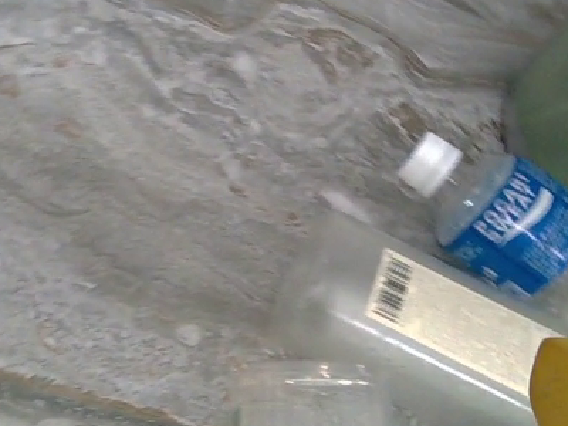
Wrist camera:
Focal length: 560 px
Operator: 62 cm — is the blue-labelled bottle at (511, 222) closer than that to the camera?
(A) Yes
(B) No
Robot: (A) Yes
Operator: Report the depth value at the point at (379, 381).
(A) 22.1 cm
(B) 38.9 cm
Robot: (A) 22.1 cm
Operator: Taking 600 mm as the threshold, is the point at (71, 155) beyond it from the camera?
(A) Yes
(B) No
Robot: (B) No
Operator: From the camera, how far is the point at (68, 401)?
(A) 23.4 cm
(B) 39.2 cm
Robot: (A) 23.4 cm
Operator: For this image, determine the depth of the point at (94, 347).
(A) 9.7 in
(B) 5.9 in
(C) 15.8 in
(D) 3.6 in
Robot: (A) 9.7 in
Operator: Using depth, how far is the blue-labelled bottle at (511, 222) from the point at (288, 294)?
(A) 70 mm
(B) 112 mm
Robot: (B) 112 mm
